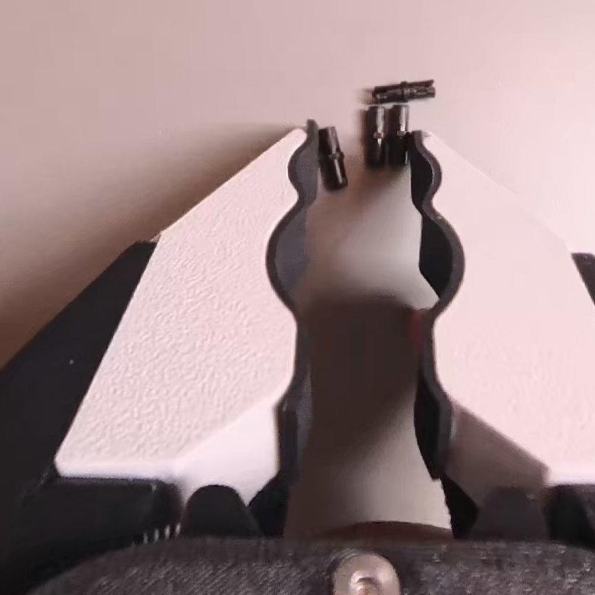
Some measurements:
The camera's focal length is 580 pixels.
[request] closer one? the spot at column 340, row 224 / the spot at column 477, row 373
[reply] spot at column 477, row 373
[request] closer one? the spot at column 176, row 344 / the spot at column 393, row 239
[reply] spot at column 176, row 344
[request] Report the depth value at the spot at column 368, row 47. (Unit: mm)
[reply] 146
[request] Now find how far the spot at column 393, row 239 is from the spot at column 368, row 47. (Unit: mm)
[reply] 53
